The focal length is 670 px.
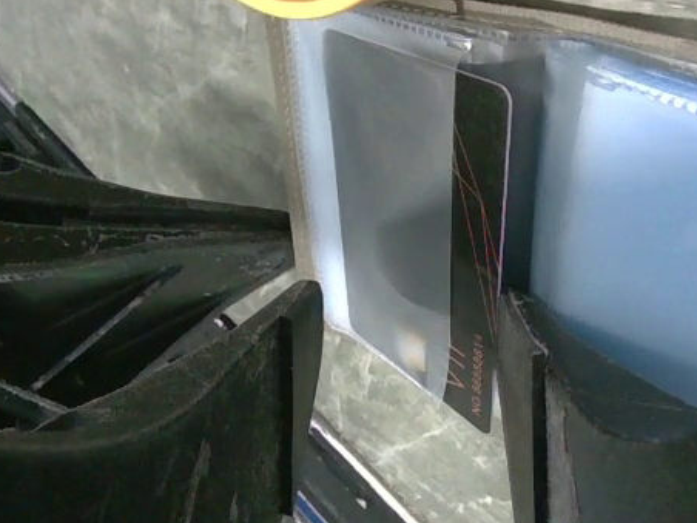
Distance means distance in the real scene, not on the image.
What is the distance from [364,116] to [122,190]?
3.06 inches

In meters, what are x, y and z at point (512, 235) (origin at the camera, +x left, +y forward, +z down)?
(-0.032, 0.127, -0.005)

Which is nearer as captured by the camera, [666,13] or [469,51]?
[666,13]

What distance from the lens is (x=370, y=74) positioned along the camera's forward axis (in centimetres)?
14.0

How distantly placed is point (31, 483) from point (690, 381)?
0.10m

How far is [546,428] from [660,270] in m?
0.04

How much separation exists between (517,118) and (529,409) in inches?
2.04

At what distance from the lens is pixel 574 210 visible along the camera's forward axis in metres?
0.12

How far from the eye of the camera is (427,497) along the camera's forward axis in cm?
22.3

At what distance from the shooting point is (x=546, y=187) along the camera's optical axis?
120mm

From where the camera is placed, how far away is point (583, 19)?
108 millimetres

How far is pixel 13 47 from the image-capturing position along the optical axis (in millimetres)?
347

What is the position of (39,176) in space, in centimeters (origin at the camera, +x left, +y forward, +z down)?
(7.9, 18.2, -2.2)

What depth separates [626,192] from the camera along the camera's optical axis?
10.7 cm

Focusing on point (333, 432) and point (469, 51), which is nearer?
point (469, 51)

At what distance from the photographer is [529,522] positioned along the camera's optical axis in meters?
0.10

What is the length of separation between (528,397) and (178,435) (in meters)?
0.05

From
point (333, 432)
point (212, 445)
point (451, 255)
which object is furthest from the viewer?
point (333, 432)

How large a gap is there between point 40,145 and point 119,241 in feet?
0.73

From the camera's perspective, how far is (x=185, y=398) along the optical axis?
3.42 inches

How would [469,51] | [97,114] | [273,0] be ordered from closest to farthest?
1. [273,0]
2. [469,51]
3. [97,114]

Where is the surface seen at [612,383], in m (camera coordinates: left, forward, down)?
(-0.034, 0.084, 0.016)

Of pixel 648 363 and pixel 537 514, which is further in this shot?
pixel 648 363
